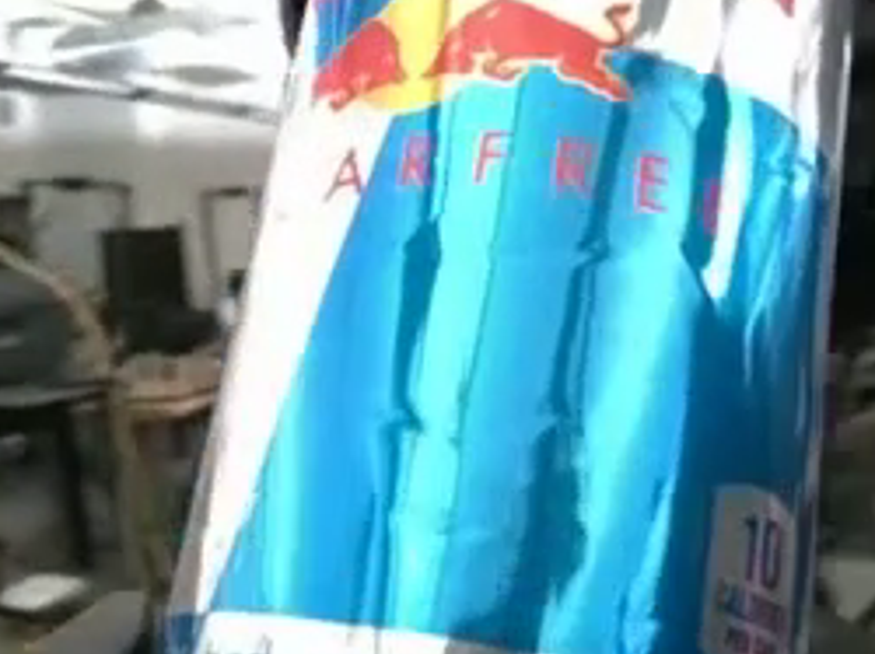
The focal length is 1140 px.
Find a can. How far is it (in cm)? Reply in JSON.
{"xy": [484, 631], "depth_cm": 8.1}
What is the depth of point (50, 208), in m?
5.17
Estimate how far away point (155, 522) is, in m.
4.62
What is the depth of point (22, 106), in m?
5.37
